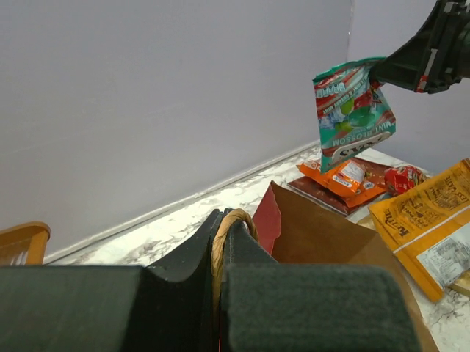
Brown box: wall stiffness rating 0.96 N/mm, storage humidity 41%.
Prompt: Could a parallel gripper set to 2 cm close around the small red packet @ [403, 178]?
Response: no

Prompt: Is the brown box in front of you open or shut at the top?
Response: Open at the top

Prompt: how long is the thing, the small red packet @ [403, 178]
Response: 7.8 cm

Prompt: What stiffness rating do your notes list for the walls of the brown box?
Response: The listed wall stiffness rating is 0.96 N/mm.

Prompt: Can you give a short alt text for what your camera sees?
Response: Gripper holding a shiny packet near a brown box

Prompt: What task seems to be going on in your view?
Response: Packaged items seem to be getting packed into a box.

